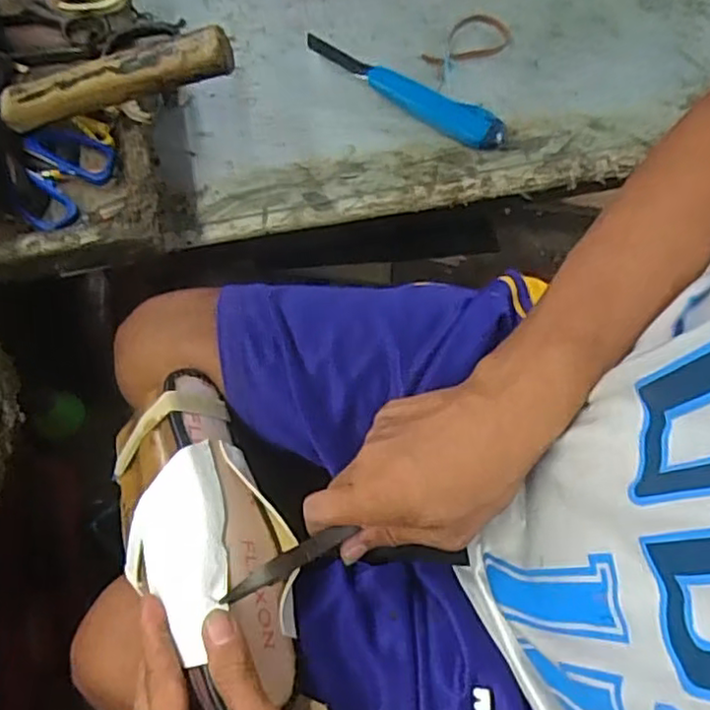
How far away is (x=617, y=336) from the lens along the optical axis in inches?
14.90

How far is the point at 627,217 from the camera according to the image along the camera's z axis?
1.310ft

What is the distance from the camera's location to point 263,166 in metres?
0.634

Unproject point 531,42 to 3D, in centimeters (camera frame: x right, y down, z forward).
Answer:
(18.2, -32.6, 71.9)

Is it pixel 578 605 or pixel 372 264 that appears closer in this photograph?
pixel 578 605

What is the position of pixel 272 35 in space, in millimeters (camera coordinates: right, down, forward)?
(-87, -327, 683)

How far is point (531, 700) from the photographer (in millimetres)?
414

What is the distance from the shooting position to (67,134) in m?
0.568

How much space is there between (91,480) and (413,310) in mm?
616

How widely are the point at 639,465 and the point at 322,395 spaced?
9.11 inches

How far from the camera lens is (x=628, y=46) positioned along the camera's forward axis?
2.414ft

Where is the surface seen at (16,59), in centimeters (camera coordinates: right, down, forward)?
(-30.3, -26.3, 57.4)

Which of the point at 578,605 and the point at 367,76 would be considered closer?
the point at 578,605

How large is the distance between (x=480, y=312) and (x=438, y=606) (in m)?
0.215

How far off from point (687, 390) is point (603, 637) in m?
0.134

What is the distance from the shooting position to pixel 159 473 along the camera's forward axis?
1.442 feet

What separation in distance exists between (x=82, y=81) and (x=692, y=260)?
0.452 metres

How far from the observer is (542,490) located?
40.6 cm

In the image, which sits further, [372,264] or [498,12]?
[372,264]

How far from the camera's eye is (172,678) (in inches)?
13.71

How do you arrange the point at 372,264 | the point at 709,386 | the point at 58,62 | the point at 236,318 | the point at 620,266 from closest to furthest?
the point at 709,386 → the point at 620,266 → the point at 236,318 → the point at 58,62 → the point at 372,264

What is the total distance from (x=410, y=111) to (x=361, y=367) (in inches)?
12.22

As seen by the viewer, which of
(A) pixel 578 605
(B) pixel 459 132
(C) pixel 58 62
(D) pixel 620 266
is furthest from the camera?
(B) pixel 459 132
